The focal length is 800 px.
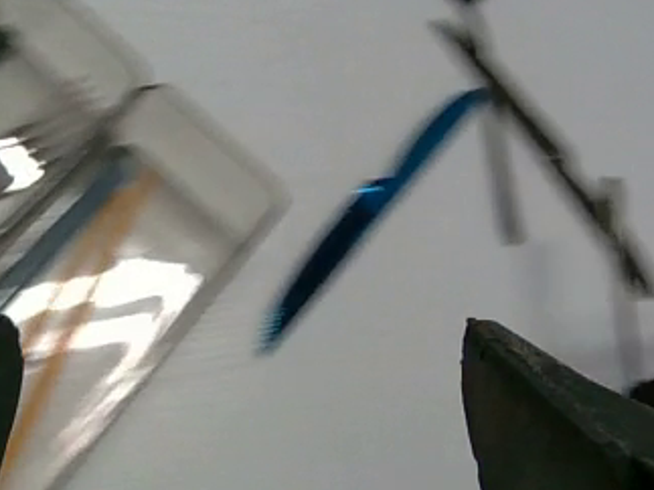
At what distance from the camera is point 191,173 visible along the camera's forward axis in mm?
391

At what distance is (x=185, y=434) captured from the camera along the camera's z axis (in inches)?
13.98

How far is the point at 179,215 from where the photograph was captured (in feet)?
1.25

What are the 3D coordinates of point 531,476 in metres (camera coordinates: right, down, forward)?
(0.028, 0.032, 0.110)

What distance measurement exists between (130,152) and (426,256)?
17.0 cm

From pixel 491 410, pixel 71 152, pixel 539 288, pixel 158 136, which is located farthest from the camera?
pixel 539 288

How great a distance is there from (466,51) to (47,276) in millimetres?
293

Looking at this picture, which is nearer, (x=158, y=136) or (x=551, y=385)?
(x=551, y=385)

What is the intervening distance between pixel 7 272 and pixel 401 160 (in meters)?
0.22

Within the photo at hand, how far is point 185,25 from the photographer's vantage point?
415mm

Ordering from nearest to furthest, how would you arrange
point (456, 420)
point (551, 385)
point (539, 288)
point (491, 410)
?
point (551, 385)
point (491, 410)
point (456, 420)
point (539, 288)

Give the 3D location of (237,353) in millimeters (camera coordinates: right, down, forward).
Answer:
(-43, 52, 377)

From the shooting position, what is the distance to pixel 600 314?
0.49m

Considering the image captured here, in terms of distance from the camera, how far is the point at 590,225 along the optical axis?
50.4cm

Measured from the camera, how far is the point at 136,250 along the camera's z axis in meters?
0.37

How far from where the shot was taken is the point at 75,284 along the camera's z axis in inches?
13.80

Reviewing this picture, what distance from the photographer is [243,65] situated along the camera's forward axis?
424 mm

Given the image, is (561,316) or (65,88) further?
(561,316)

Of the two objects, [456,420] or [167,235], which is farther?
[456,420]

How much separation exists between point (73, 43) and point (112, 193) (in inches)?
3.10

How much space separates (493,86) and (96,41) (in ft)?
0.81

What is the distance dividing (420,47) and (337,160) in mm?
102

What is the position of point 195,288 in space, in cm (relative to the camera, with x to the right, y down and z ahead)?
(-6.3, 2.1, 37.6)
